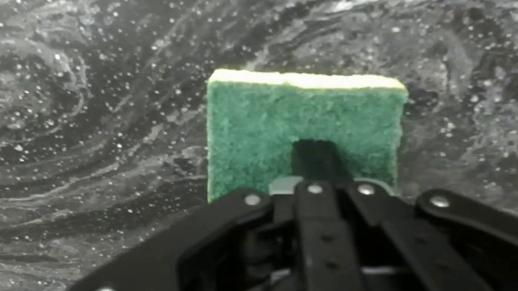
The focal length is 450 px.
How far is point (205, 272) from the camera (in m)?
0.101
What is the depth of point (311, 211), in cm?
11.1
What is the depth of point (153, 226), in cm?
20.5
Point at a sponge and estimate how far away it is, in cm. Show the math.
Location: (299, 115)
Edge pixels: (206, 135), (402, 133)
Apparent size = sqrt((402 - 206)^2 + (135 - 133)^2) = 196 px
True size ≈ 7.2 cm
Depth = focal length * true size / apparent size = 450 * 7.2 / 196 = 16.5 cm
